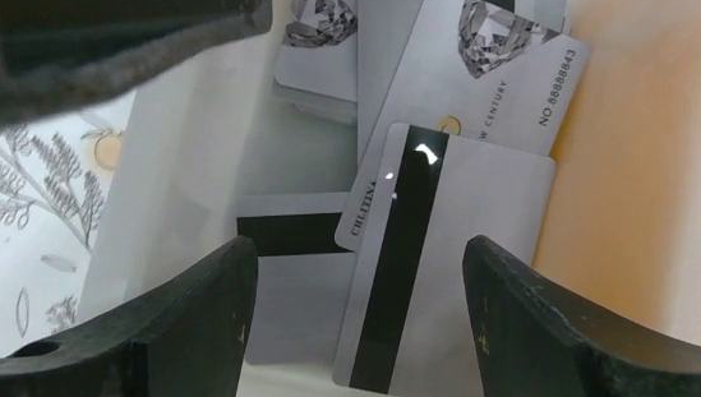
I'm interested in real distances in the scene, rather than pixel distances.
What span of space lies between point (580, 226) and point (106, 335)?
123 millimetres

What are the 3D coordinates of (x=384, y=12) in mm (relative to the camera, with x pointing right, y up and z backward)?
(11, 58, -170)

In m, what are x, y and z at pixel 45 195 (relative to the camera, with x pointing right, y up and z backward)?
(-0.097, 0.001, -0.176)

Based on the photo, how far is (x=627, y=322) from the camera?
0.283 ft

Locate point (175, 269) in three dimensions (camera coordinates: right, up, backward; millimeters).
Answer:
(-56, -23, -178)

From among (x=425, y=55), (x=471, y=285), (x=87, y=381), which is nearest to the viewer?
(x=87, y=381)

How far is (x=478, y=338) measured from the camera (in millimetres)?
129

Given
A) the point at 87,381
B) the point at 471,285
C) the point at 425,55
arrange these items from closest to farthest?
the point at 87,381 < the point at 471,285 < the point at 425,55

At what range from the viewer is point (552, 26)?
0.173 meters

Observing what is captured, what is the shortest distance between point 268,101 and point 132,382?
0.400 feet

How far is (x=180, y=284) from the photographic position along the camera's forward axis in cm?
10.7

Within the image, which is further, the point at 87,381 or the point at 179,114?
the point at 179,114

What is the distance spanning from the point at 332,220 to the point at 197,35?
0.108m

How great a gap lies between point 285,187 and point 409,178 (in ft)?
0.133

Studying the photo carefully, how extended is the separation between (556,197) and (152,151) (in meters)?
0.129

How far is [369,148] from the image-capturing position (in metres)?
0.171

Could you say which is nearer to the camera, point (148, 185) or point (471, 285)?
point (471, 285)

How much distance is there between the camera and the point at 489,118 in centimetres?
17.1

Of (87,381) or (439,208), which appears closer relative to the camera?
(87,381)

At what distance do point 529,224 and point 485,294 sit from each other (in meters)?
0.063

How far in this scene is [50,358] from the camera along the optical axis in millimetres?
71

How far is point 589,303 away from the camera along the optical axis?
0.311 feet

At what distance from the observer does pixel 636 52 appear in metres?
0.145
